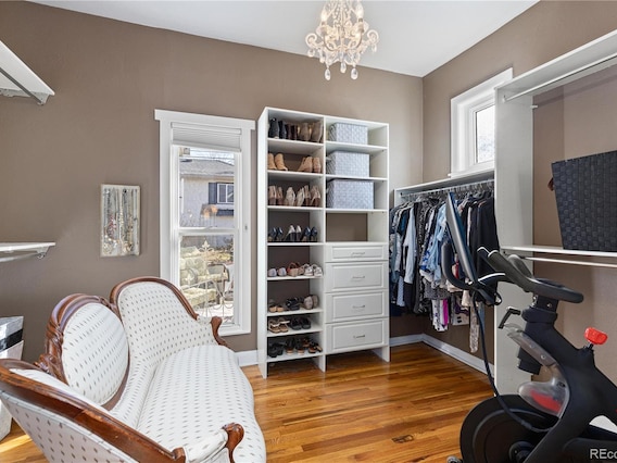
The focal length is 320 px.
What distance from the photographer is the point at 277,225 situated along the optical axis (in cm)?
298

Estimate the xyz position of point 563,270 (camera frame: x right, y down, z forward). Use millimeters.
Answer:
(1689, 256, 2066)

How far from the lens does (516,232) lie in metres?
2.11

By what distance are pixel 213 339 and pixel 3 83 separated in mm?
2176

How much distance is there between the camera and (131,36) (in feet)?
8.46

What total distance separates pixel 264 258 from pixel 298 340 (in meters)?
0.89

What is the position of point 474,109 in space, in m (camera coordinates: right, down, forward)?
(1.59, -1.17, 3.01)

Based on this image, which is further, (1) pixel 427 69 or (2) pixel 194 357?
(1) pixel 427 69

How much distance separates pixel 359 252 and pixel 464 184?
109cm

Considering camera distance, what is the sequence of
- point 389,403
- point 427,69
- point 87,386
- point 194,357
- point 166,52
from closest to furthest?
point 87,386
point 194,357
point 389,403
point 166,52
point 427,69

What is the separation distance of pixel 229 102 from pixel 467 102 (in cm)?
224

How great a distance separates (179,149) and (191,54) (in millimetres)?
822

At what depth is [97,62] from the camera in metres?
2.49

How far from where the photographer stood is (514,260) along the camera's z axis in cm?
140

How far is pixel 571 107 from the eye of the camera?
6.62ft

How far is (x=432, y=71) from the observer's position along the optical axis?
3.34 metres

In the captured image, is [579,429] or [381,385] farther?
[381,385]

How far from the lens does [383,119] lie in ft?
11.0

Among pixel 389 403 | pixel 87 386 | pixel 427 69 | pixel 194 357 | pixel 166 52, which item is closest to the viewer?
pixel 87 386

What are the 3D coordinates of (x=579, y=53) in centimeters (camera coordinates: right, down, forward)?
(141, -92, 162)

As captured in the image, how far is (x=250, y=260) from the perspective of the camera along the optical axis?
113 inches

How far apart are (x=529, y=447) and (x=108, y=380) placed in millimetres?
1848

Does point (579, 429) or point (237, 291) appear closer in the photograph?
point (579, 429)
